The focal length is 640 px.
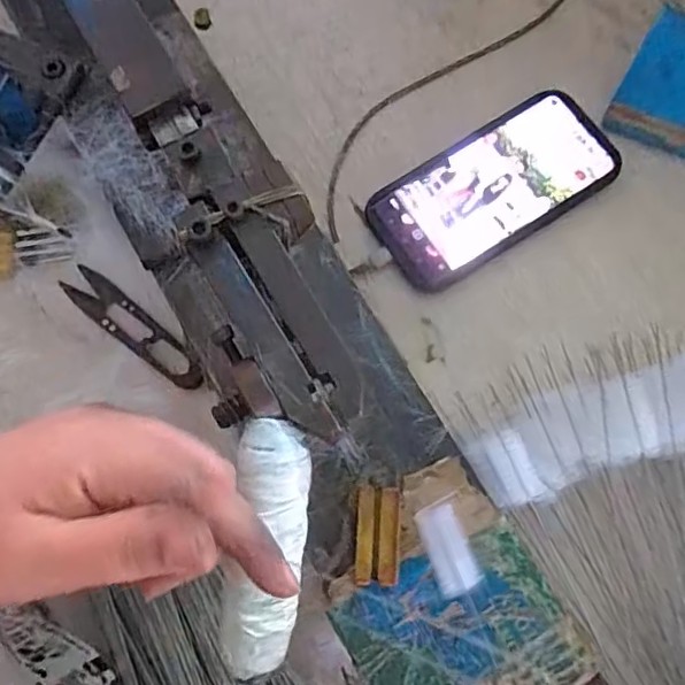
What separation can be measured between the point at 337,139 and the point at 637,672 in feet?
1.260

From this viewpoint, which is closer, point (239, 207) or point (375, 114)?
point (239, 207)

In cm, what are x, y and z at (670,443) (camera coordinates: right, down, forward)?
(17.4, 5.3, 33.9)

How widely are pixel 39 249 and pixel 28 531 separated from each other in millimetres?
292

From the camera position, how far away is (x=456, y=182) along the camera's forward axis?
434 millimetres

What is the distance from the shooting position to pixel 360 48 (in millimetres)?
473

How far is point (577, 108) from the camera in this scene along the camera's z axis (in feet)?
1.487

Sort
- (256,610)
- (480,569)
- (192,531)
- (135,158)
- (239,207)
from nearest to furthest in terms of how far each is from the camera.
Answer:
(192,531) < (256,610) < (239,207) < (480,569) < (135,158)

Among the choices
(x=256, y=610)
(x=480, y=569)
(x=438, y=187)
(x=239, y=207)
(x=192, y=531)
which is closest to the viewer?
(x=192, y=531)

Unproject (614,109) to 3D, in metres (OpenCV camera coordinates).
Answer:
(0.192, -0.164, 0.451)

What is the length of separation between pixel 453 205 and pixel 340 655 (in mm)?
291

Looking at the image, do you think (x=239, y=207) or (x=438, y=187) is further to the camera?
(x=438, y=187)

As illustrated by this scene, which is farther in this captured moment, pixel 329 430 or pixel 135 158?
pixel 135 158

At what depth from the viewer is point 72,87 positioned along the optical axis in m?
0.403

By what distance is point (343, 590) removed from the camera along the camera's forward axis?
1.099 ft

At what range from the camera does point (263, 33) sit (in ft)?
1.592

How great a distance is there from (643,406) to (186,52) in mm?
357

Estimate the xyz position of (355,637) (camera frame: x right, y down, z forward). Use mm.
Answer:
(7, 152, 330)

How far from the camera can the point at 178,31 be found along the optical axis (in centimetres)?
41.9

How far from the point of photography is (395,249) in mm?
427

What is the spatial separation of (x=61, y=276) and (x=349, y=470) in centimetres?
24.0

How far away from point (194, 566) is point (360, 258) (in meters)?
0.282

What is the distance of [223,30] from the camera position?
0.490 meters
